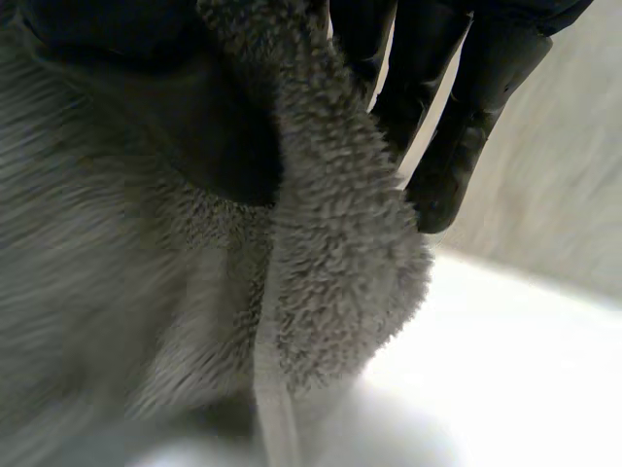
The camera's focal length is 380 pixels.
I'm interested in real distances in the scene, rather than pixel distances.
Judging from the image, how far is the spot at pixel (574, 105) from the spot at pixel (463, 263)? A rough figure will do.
26 centimetres

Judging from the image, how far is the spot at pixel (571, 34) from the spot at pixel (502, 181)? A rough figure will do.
20 centimetres

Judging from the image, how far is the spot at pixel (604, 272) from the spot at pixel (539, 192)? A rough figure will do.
13 centimetres

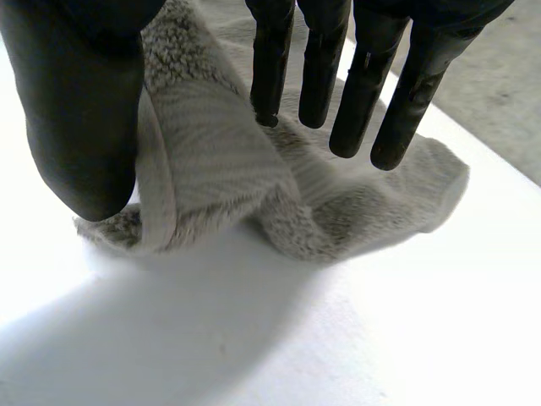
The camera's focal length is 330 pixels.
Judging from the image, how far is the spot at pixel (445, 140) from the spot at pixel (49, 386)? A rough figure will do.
59 centimetres

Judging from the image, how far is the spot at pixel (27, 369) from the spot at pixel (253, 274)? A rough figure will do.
18 centimetres

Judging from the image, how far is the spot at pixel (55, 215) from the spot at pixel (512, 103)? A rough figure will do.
68 centimetres

